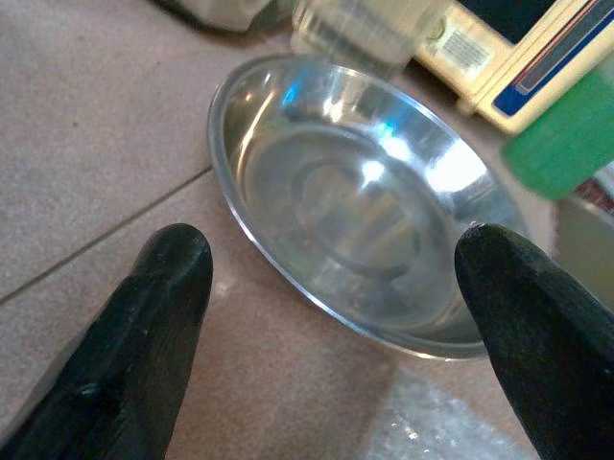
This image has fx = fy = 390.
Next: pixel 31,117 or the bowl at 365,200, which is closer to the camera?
Pixel 31,117

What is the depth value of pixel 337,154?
~20.6cm

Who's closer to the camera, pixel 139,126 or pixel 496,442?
Pixel 496,442

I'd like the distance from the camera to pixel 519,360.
~7.5cm

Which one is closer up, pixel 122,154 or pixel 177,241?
Pixel 177,241

